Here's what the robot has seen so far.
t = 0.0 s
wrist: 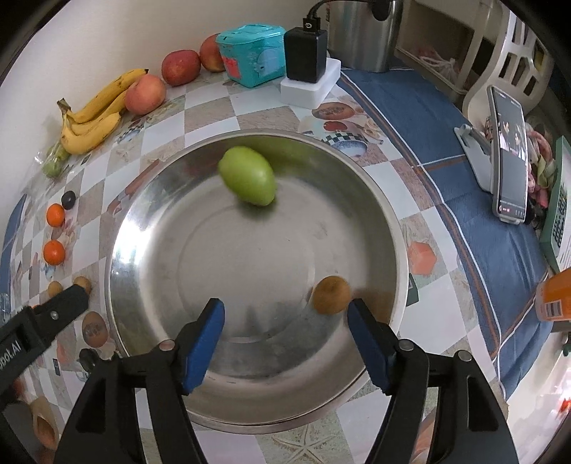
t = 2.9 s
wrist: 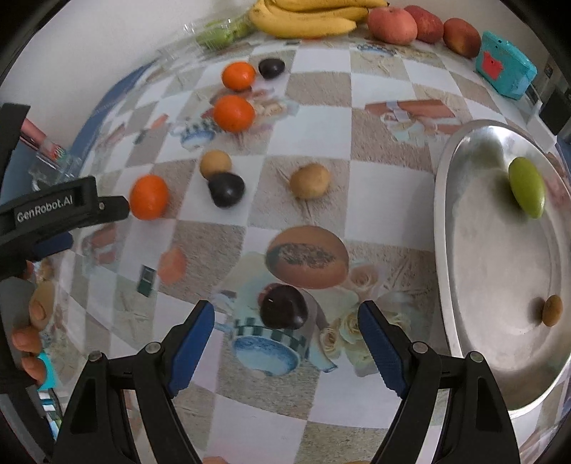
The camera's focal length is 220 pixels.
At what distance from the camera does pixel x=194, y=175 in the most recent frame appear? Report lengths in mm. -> About 177 mm
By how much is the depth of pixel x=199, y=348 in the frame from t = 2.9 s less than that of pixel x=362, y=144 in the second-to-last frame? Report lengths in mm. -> 117 mm
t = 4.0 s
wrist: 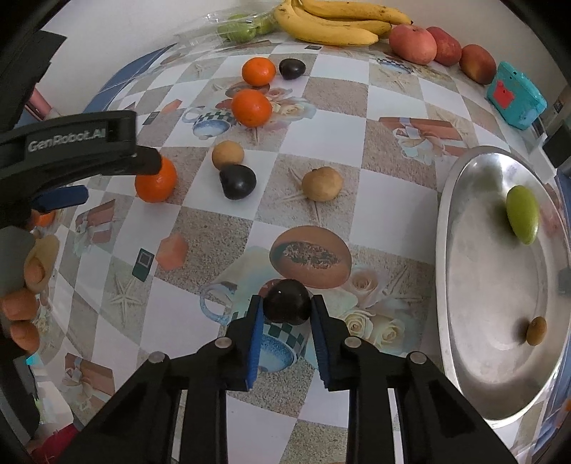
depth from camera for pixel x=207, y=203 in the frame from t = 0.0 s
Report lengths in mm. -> About 189 mm
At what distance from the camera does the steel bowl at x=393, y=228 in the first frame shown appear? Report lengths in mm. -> About 137 mm
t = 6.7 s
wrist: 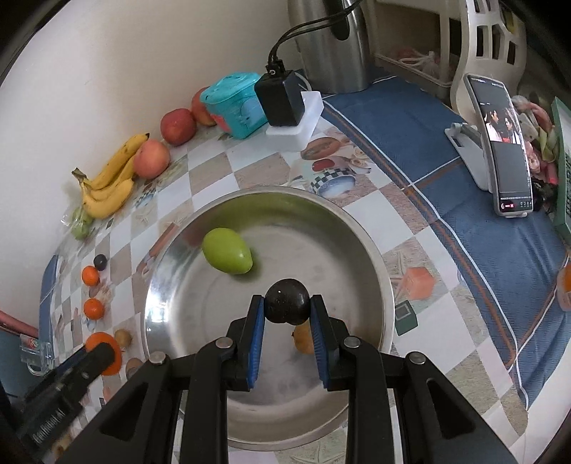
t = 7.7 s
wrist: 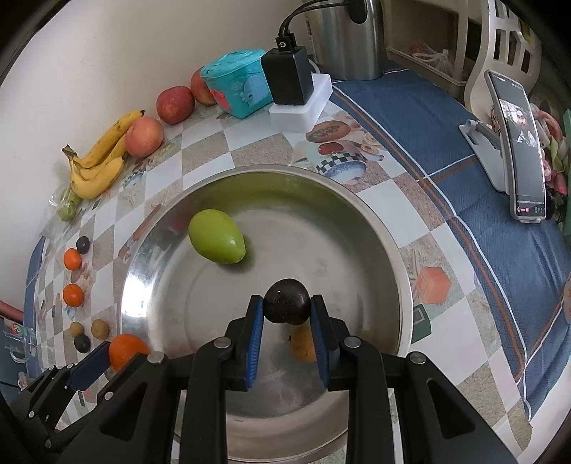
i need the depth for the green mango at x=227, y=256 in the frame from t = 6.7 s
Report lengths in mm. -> About 191 mm
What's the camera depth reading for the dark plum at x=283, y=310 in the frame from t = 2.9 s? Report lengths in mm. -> About 112 mm
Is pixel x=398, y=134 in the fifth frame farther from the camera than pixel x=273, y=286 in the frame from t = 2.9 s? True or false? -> True
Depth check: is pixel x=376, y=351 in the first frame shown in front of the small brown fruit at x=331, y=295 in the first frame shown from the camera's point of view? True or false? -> True
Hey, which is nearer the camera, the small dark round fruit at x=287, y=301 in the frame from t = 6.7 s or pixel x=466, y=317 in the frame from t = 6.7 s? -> The small dark round fruit at x=287, y=301 in the frame from t = 6.7 s
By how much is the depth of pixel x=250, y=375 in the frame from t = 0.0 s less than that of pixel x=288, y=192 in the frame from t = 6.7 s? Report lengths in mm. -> 56 mm
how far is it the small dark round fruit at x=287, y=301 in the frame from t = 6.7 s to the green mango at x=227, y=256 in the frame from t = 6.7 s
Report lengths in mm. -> About 96 mm
